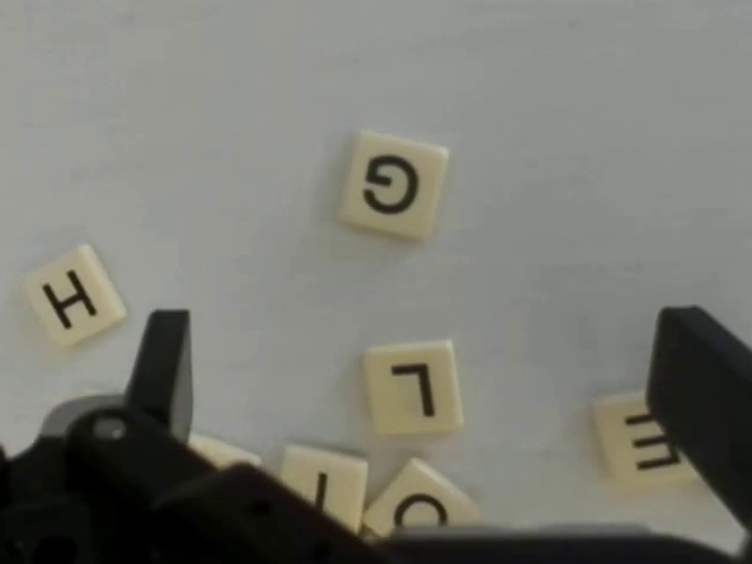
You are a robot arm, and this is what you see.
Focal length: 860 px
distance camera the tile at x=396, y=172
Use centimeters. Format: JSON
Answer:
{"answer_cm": 17.3}
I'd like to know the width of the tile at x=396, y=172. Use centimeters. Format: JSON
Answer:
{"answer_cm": 1.9}
